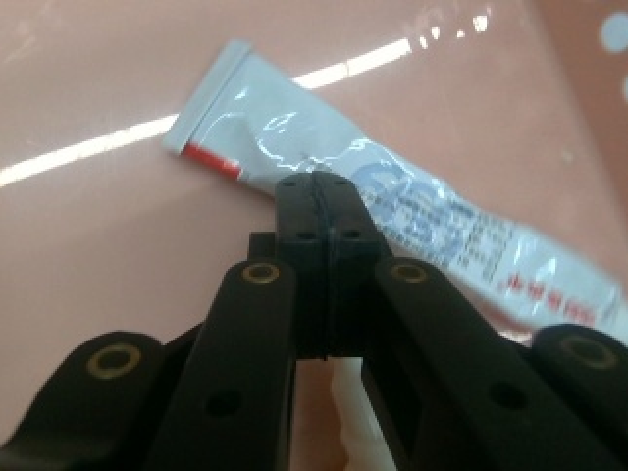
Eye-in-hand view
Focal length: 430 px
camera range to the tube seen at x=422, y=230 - 3.9 in
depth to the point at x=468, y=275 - 4.1 in
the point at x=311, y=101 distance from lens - 4.2 in
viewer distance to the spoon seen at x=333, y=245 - No spoon in this image
